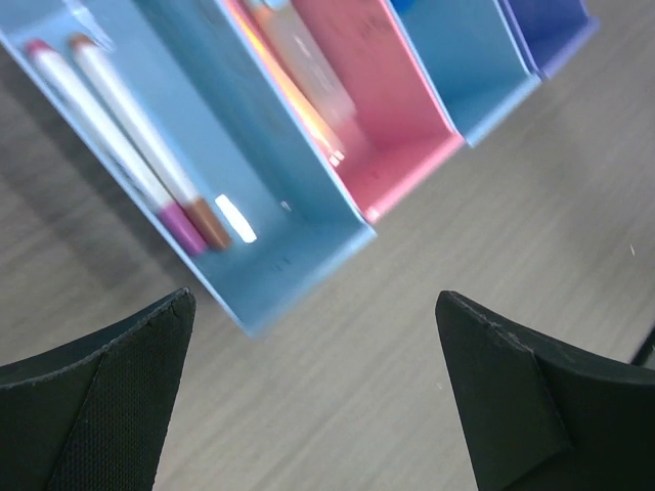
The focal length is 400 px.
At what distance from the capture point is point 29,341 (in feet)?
0.64

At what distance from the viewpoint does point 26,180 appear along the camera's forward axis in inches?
7.52

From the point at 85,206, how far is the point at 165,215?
1.58 inches

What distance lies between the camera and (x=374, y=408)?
0.28 meters

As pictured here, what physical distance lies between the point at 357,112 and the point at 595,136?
27.8cm

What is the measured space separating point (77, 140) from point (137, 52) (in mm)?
55

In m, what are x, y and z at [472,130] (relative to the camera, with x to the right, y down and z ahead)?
(0.079, -0.064, 0.219)

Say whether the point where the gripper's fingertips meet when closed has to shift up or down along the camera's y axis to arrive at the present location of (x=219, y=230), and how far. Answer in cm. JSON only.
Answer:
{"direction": "up", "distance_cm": 2.8}

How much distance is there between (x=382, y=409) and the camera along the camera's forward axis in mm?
288

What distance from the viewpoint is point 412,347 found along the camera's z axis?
0.979 feet

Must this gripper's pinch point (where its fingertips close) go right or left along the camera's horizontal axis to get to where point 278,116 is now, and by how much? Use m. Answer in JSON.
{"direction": "left", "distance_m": 0.019}

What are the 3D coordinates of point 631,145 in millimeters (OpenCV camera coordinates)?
(321, -108, 421)

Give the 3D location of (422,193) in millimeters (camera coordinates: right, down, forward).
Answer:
(69, -40, 298)

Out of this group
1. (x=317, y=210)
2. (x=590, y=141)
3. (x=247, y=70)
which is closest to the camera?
(x=247, y=70)

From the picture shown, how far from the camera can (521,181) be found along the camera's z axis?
34.5 centimetres

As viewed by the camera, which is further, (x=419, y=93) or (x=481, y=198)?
(x=481, y=198)

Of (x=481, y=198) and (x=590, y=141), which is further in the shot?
(x=590, y=141)

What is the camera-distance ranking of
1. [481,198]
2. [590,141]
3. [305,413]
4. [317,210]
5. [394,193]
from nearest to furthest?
1. [394,193]
2. [317,210]
3. [305,413]
4. [481,198]
5. [590,141]

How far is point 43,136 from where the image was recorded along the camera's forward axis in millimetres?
193

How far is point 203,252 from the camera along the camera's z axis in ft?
0.73

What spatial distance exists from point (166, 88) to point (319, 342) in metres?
0.17

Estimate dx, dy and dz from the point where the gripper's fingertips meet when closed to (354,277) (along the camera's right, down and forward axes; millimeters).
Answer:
(21, 2, 125)

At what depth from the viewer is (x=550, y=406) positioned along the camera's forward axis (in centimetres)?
7.9

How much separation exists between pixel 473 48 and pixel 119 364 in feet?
0.87

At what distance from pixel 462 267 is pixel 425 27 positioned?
6.94 inches

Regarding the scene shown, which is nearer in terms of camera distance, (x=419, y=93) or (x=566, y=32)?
(x=419, y=93)

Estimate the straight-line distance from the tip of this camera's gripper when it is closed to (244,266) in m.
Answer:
0.09
